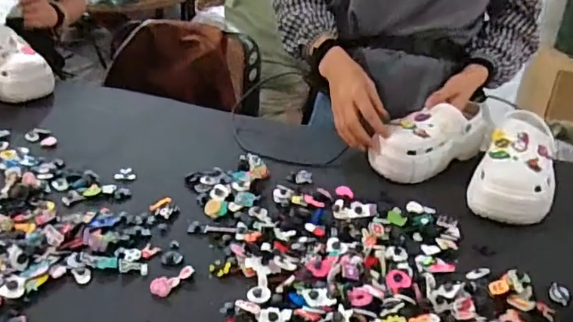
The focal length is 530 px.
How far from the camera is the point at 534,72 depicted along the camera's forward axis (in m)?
2.59

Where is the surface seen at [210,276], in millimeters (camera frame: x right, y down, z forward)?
(-90, 136, 630)

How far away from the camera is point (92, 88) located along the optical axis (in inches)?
42.53

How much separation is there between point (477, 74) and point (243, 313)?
0.60 metres

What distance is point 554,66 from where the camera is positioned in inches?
99.21

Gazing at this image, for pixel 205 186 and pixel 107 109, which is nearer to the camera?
pixel 205 186

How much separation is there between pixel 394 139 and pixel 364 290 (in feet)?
1.02

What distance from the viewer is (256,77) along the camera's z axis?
157.3 centimetres

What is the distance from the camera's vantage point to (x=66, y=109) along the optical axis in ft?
3.27

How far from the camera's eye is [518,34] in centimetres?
99.4

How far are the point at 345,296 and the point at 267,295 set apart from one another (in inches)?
3.46

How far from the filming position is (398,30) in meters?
0.94

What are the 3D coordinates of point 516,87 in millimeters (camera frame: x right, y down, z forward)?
(1137, -364, 2629)

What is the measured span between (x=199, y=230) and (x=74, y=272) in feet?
0.54

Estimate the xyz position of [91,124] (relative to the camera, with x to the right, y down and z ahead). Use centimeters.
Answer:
(-35.2, -6.6, 95.7)

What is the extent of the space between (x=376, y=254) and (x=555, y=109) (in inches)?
78.90

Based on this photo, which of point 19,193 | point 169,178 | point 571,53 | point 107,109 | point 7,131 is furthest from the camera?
point 571,53

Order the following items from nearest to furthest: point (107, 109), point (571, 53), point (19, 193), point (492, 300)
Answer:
point (492, 300)
point (19, 193)
point (107, 109)
point (571, 53)

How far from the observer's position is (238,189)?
787mm

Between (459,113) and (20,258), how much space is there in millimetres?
682

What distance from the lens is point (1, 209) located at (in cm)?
70.5

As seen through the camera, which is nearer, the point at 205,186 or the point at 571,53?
the point at 205,186

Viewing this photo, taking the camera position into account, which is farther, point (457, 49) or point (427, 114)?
point (457, 49)
